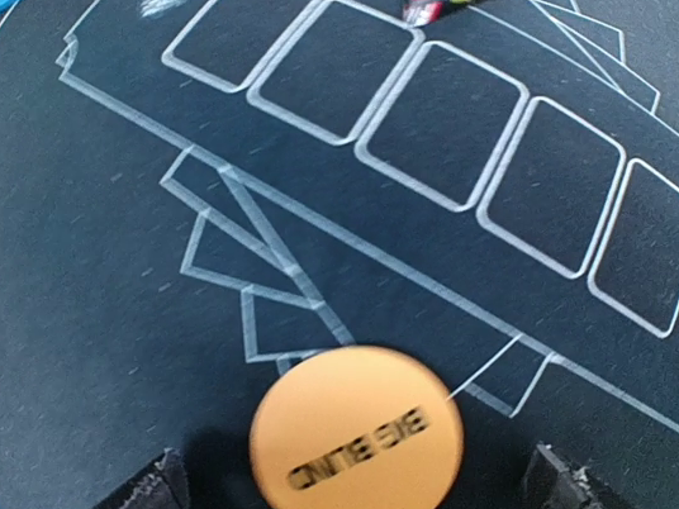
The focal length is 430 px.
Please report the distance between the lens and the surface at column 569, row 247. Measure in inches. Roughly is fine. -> 4 in
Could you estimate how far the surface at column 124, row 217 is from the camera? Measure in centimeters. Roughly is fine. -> 11 cm
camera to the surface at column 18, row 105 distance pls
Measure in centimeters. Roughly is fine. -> 12 cm
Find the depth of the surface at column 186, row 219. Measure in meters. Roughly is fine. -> 0.11 m
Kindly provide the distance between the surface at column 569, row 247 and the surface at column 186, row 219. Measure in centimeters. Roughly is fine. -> 10 cm
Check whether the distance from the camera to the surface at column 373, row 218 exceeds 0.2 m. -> no
